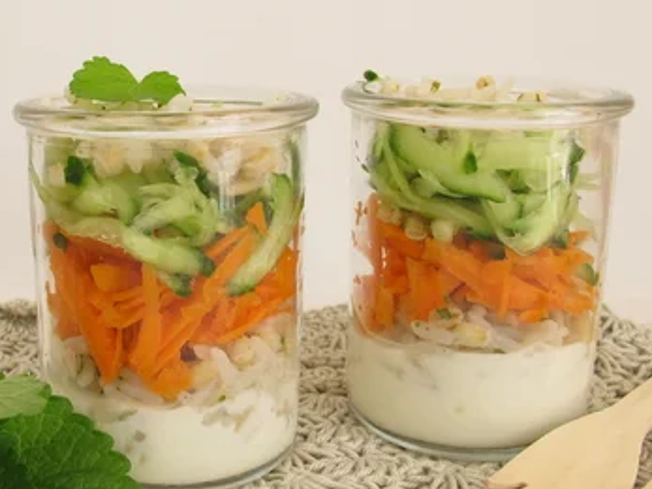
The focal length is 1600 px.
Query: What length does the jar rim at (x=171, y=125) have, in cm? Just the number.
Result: 8
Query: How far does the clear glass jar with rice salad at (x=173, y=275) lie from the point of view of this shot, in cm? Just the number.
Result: 43
